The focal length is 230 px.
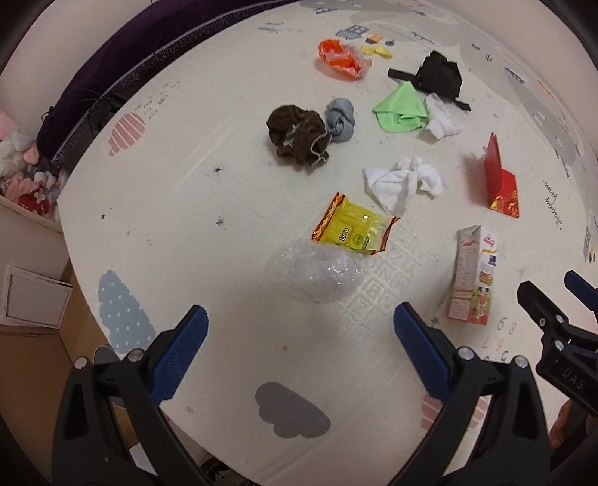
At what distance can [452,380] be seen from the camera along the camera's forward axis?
5.9 cm

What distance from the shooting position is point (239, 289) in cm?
26.0

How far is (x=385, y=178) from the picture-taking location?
265 mm

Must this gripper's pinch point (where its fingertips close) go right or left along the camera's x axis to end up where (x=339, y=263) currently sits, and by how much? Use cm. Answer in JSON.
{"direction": "right", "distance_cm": 4.5}

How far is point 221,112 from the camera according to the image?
32.2 cm

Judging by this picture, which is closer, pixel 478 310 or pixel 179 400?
pixel 478 310

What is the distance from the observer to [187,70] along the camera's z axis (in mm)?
373

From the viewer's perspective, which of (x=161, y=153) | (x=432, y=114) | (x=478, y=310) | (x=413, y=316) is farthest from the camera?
(x=161, y=153)

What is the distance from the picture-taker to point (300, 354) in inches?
9.45

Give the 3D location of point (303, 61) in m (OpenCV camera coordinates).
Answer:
(0.006, -0.348, 0.340)

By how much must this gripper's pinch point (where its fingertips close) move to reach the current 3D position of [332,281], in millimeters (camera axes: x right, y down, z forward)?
(36, 9, 123)

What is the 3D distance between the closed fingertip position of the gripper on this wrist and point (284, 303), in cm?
12.9

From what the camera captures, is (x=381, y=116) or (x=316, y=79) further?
(x=316, y=79)

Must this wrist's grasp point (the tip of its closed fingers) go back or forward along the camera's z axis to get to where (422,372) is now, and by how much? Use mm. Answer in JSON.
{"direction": "back", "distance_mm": 53}

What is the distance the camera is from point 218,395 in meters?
0.231

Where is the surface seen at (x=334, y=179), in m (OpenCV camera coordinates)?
(0.044, -0.081, 0.284)

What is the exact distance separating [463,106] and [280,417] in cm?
57.5

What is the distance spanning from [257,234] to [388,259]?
160mm

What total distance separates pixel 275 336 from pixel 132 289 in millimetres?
223

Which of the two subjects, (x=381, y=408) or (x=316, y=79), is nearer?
(x=381, y=408)

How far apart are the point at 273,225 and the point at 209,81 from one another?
0.343 meters

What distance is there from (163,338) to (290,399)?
0.213 meters

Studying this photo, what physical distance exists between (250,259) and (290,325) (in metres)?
0.089

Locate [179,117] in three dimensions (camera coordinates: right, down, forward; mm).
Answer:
(-220, -229, 331)

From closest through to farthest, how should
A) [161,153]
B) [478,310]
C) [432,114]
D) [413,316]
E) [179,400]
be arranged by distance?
[413,316] < [478,310] < [179,400] < [432,114] < [161,153]

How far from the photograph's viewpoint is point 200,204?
28.7cm

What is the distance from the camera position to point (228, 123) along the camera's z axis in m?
0.315
